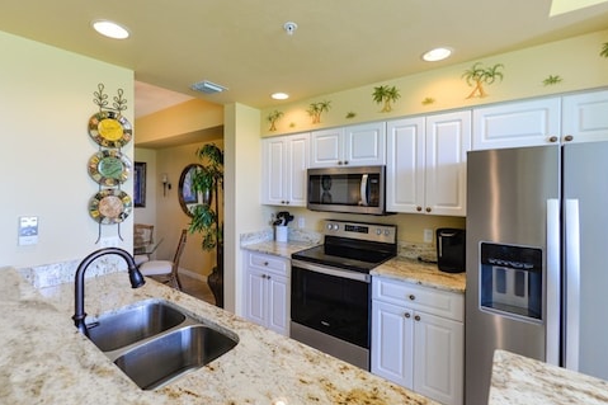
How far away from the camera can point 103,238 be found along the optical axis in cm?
206

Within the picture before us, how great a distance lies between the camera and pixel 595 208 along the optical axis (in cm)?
143

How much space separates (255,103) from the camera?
302cm

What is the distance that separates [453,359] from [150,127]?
180 inches

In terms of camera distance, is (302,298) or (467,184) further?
(302,298)

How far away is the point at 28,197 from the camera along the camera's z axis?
176cm

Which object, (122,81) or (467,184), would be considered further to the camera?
(122,81)

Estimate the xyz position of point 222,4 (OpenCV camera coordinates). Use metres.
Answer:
(-0.39, -0.94, 1.36)

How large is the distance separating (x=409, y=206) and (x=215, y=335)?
1677 mm

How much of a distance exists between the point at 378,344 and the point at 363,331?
0.13 m

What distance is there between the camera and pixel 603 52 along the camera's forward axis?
1.64 meters

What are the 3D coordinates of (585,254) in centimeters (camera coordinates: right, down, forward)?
(135, 25, 146)

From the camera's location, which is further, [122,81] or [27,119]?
[122,81]

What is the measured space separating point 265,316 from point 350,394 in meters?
2.15

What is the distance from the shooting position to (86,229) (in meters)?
1.99

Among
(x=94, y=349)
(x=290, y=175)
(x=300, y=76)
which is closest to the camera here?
(x=94, y=349)

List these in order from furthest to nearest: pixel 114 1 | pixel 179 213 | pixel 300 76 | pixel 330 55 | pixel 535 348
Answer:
1. pixel 179 213
2. pixel 300 76
3. pixel 330 55
4. pixel 535 348
5. pixel 114 1

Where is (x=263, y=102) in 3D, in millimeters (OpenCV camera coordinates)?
(-422, -1037, 2981)

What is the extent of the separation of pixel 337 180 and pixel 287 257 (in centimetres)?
83

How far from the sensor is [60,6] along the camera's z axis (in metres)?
1.37

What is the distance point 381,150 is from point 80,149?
221 cm

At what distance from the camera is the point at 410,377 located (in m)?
2.09

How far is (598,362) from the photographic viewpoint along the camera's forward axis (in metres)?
1.45
